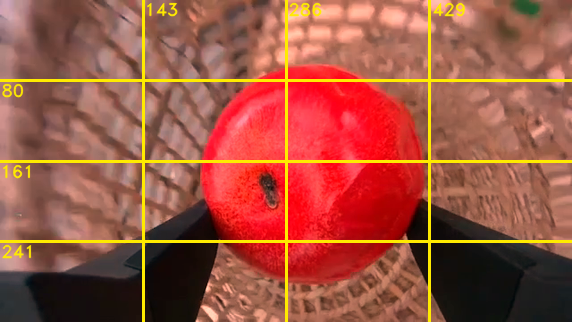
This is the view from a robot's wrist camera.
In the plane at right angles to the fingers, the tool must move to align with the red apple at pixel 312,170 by 4 mm left and 29 mm up.
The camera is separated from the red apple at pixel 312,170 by 74 mm.
